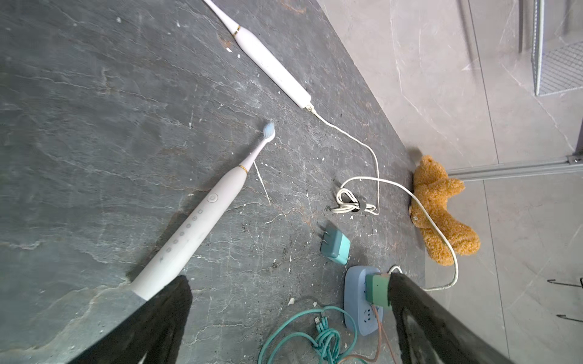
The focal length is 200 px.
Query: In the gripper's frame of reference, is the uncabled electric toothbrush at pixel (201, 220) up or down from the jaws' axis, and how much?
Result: Move the gripper 34 mm down.
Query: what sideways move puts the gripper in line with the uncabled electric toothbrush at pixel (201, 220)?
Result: Close to 83 mm to the left.
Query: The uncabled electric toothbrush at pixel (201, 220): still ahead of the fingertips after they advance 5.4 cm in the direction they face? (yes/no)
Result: Yes.
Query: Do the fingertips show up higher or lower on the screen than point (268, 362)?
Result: The fingertips are higher in the picture.
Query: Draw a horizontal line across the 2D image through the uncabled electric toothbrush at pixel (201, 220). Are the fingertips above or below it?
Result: The fingertips appear below the uncabled electric toothbrush at pixel (201, 220) in the 2D image.
